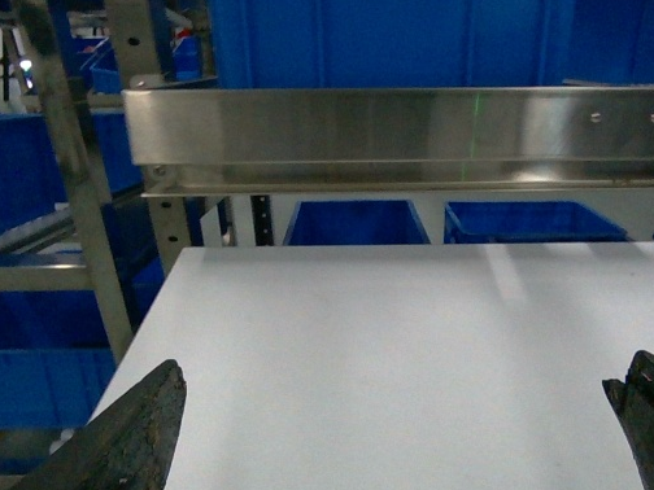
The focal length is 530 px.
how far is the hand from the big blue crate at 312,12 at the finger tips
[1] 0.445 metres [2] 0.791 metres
[1] 0.445 metres
